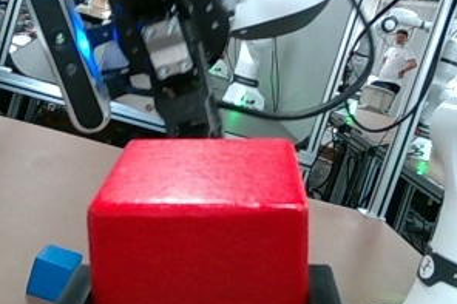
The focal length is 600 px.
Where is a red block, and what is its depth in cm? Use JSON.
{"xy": [195, 221], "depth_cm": 13.5}
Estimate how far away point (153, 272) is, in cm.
13.6
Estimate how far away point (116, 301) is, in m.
0.138
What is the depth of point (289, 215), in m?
0.136
